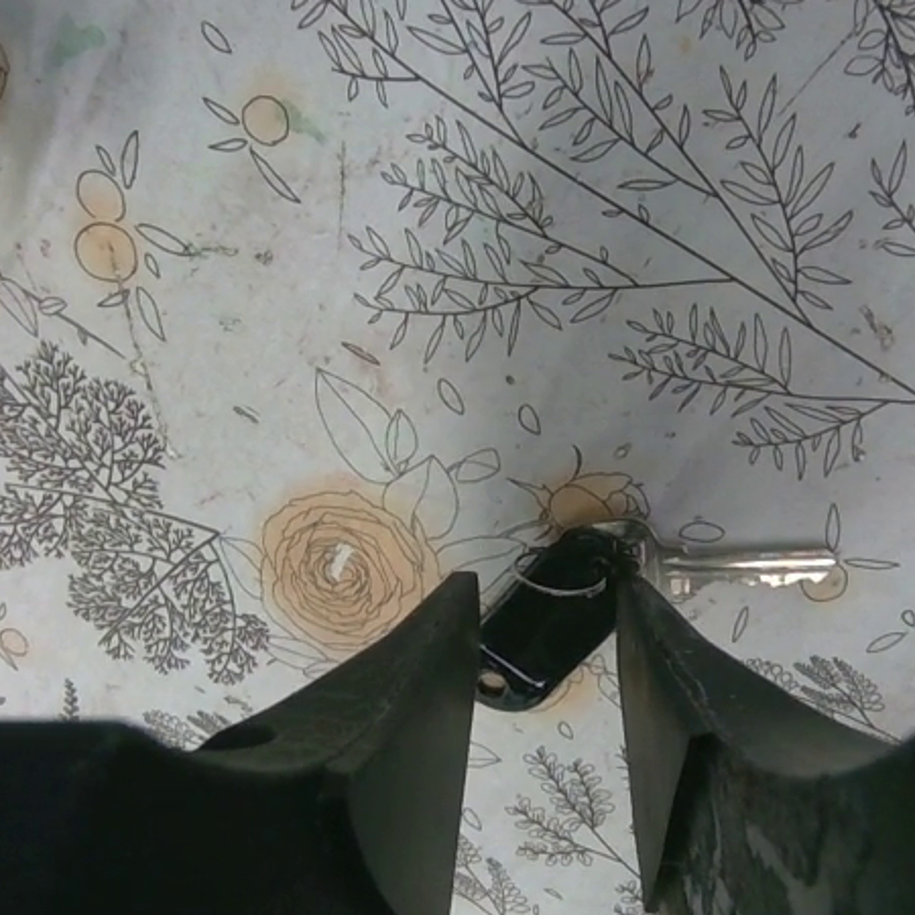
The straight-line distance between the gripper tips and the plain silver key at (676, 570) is 3 cm.
